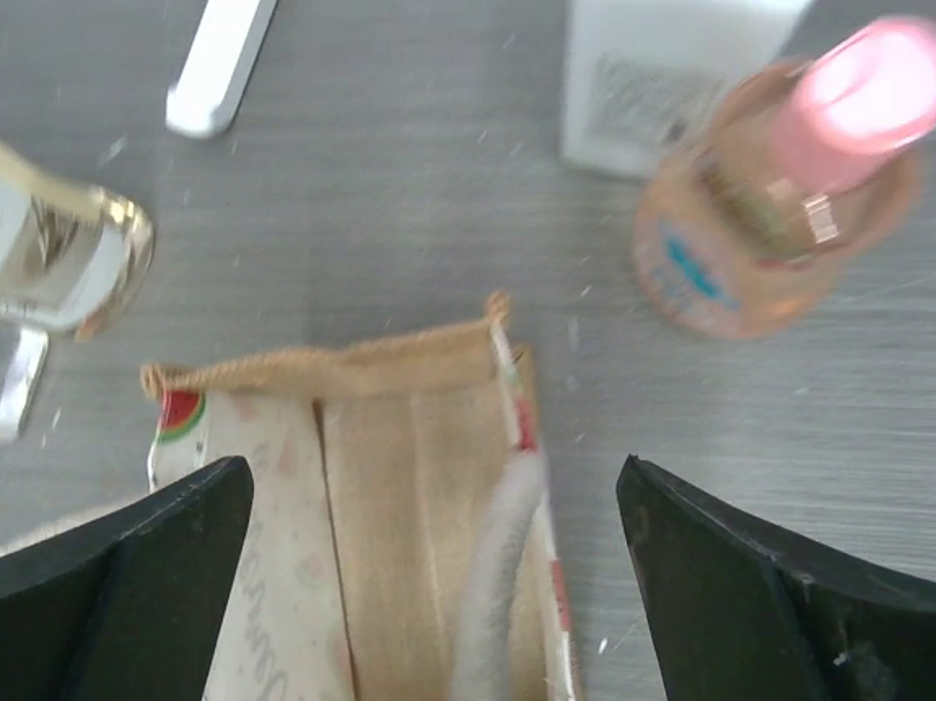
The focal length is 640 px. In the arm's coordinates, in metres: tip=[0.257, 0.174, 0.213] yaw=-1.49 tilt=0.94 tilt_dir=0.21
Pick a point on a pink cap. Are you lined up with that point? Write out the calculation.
Pink cap: pixel (883, 88)
Spot straight below the gripper: (505, 450)
Error right in the image ≈ 0.105 m
Error up in the image ≈ 0.089 m
Image right, in the arm's axes = (cos(yaw), sin(yaw)) = (cos(-1.49), sin(-1.49)) = (0.081, -0.997)
Image up, in the arm's axes = (-sin(yaw), cos(yaw)) = (0.997, 0.081)
Move = error right * image right + error up * image up = 0.105 * (0.081, -0.997) + 0.089 * (0.997, 0.081) = (0.097, -0.097) m
Goal = tip + move = (0.257, 0.174) + (0.097, -0.097) = (0.354, 0.077) m
Distance to move = sqrt(0.097^2 + (-0.097)^2) = 0.137 m
Lined up (within 0.02 m)? 0.137 >= 0.02, so no
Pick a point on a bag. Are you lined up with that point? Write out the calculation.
Bag: pixel (376, 443)
Spot straight below the gripper: (505, 450)
Error right in the image ≈ -0.074 m
Error up in the image ≈ 0.005 m
Image right, in the arm's axes = (cos(yaw), sin(yaw)) = (cos(-1.49), sin(-1.49)) = (0.081, -0.997)
Image up, in the arm's axes = (-sin(yaw), cos(yaw)) = (0.997, 0.081)
Move = error right * image right + error up * image up = -0.074 * (0.081, -0.997) + 0.005 * (0.997, 0.081) = (-0.001, 0.074) m
Goal = tip + move = (0.257, 0.174) + (-0.001, 0.074) = (0.256, 0.248) m
Distance to move = sqrt((-0.001)^2 + 0.074^2) = 0.074 m
Lined up (within 0.02 m)? 0.074 >= 0.02, so no
